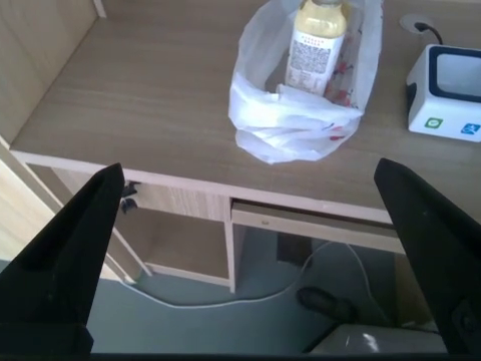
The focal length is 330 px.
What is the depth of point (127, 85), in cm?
48.8
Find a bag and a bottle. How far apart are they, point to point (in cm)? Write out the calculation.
Bag: pixel (294, 124), depth ≈ 36.0 cm
Bottle: pixel (321, 20), depth ≈ 34.5 cm
Offset in the image plane ≈ 11.1 cm
Depth offset = 36.0 − 34.5 = 1.5 cm
Straight-line distance = √(offset in the image plane² + depth offset²) = √(11.1² + 1.5²) = 11.2 cm
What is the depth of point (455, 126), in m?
0.404
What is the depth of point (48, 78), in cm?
48.7
